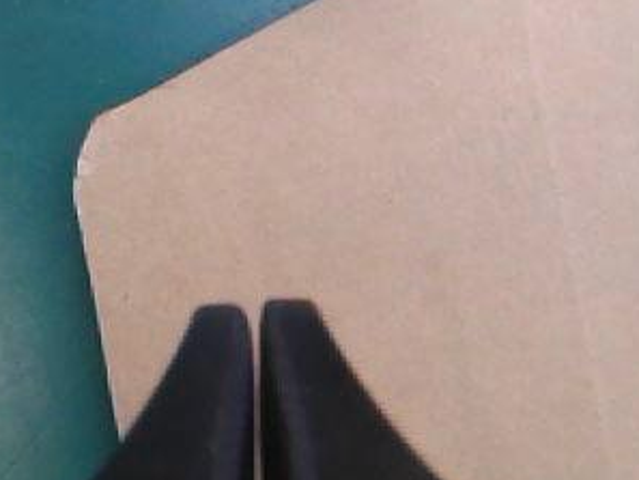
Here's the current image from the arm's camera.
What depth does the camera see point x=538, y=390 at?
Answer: 24.0 cm
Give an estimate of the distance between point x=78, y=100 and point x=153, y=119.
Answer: 1.7 cm
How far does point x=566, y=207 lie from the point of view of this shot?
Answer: 23.4 cm
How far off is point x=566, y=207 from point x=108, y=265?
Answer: 10.0 cm
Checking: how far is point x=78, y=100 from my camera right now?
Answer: 22.9 cm
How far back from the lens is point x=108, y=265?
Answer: 23.4 cm
